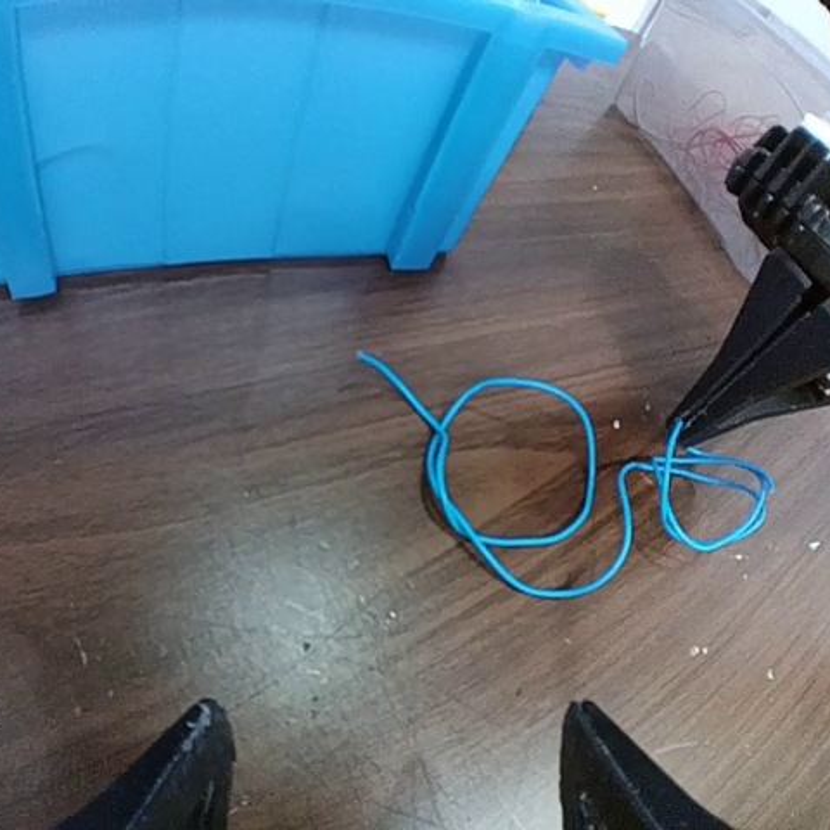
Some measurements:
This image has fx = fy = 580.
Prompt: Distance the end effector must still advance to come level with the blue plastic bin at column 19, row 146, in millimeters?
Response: About 71 millimeters.

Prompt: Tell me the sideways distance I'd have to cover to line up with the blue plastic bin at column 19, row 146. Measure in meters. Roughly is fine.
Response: 0.10 meters to the left.

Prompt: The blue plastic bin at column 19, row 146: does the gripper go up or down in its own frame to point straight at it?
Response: Up.

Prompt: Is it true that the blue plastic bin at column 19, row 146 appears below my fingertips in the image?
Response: No.

